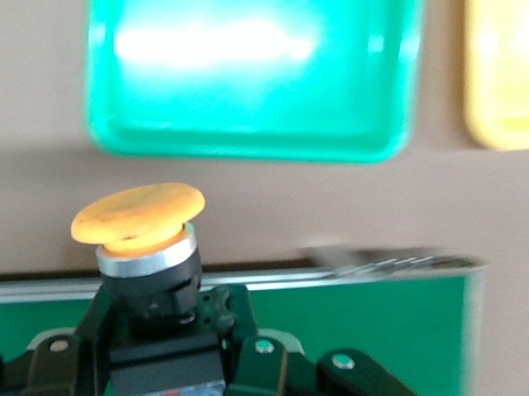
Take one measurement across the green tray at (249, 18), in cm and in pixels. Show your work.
Real size ~ 25.5 cm
Edge pixels: (89, 6), (421, 15)
Apparent size = sqrt((421 - 89)**2 + (15 - 6)**2) = 332 px
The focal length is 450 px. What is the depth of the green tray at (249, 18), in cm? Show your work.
Distance = focal length * real size / apparent size = 450 * 25.5 / 332 = 34.6 cm
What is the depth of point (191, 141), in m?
0.350
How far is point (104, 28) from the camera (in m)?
0.330
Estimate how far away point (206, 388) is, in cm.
12.7
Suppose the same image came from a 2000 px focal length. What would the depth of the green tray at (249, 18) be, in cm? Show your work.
Distance = focal length * real size / apparent size = 2000 * 25.5 / 332 = 153.6 cm
